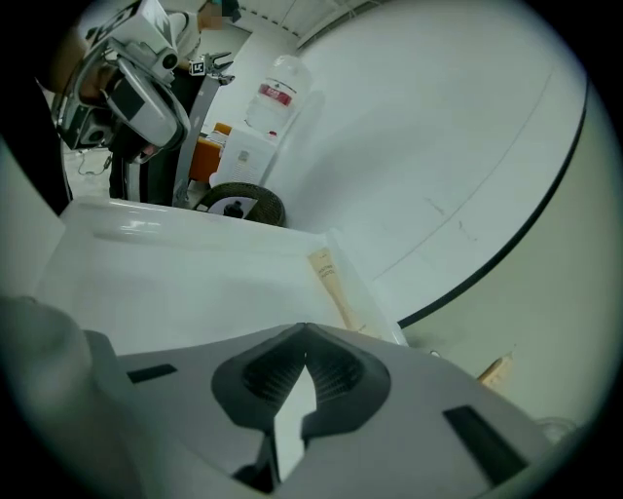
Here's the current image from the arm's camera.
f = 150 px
1. Depth reading at the surface at (275, 160) (meters)?
0.821 meters.
2. Would you say the surface at (369, 183) is behind the surface at (298, 307), depth-wise, from the camera's view? Reply YES or NO.
YES.
3. Tell me whether the surface at (370, 309) is closer to the camera than the surface at (264, 351). Reply YES or NO.
NO.
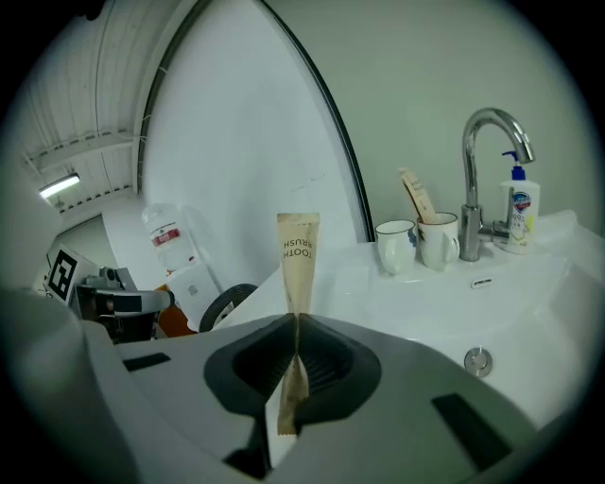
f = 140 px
4. Depth reading at the tan toothbrush packet at (297, 261) (meters)?
0.127 meters.
5. Would you say the surface at (250, 175) is behind the surface at (337, 168), depth-wise, from the camera's view? Reply YES or NO.
YES.
6. Tell me whether the surface at (256, 136) is closer to the camera than the surface at (337, 283). Reply YES or NO.
NO.
